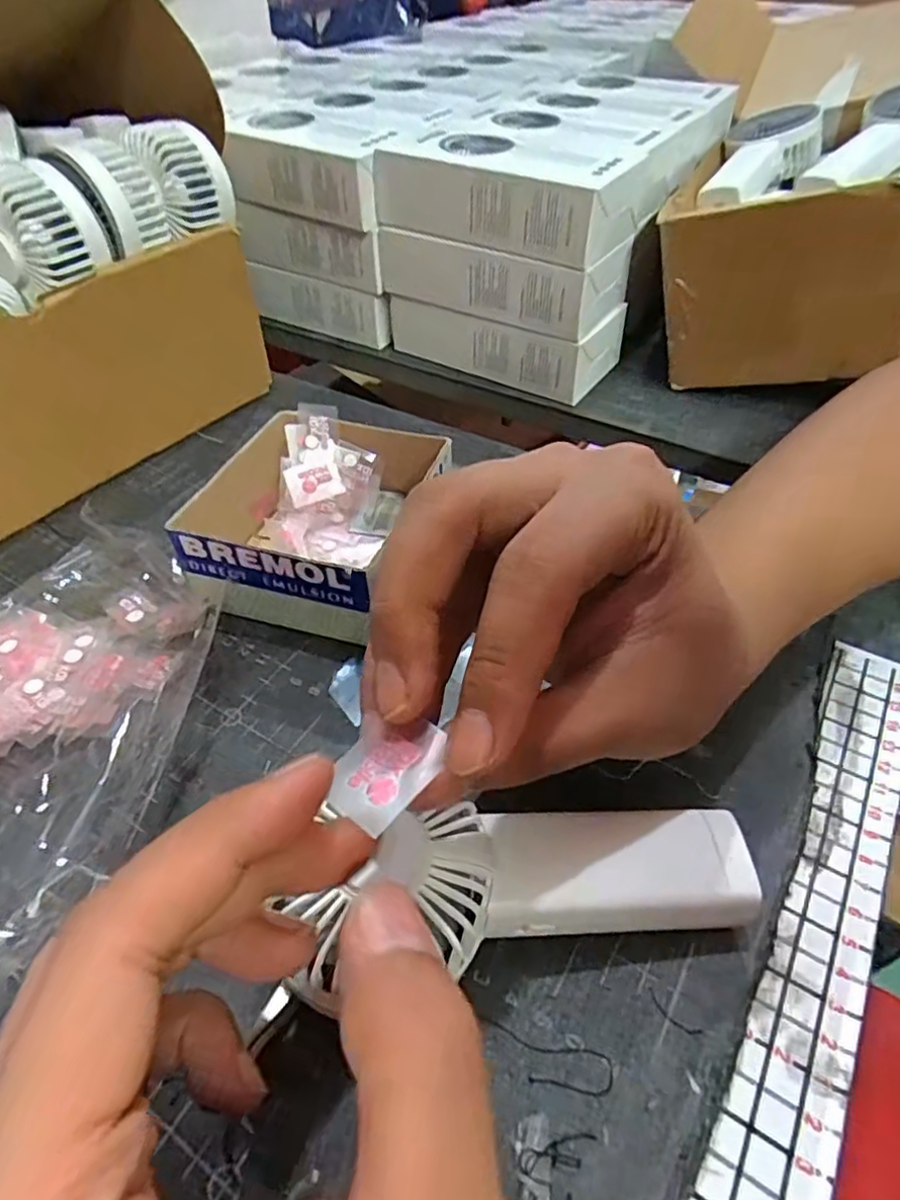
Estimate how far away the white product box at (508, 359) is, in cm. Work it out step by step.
Edges: (393, 348), (619, 354)
Physical size ≈ 15.5 cm
Size in the image = √((619 − 393)² + (354 − 348)²) = 226 px
Focal length ≈ 660 px
Depth = focal length × physical size ÷ size in the image = 660 × 15.5 ÷ 226 = 45.3 cm
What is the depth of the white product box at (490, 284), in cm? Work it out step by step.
Edges: (382, 281), (625, 292)
Physical size ≈ 15.6 cm
Size in the image = √((625 − 382)² + (292 − 281)²) = 243 px
Depth = focal length × physical size ÷ size in the image = 660 × 15.6 ÷ 243 = 42.4 cm
